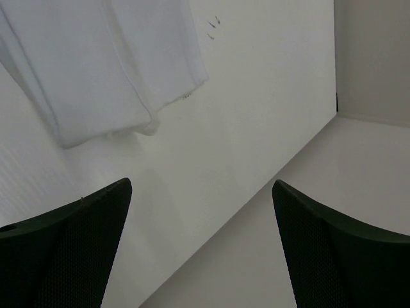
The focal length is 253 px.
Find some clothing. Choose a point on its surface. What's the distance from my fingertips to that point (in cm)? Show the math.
Where the fingertips would meet: at (200, 184), depth ≈ 14.9 cm
Clothing: at (96, 64), depth ≈ 22.9 cm
Forward = object depth - fingertip depth = 22.9 - 14.9 = 8.0 cm
Right of the fingertips ≈ -9.9 cm
Down from the fingertips ≈ -10.0 cm
Straight-line distance = √(forward² + right² + down²) = √(8.0² + (-9.9)² + (-10.0)²) = 16.2 cm
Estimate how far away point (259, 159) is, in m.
0.444
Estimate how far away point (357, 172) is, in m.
0.467
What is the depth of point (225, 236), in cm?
42.4
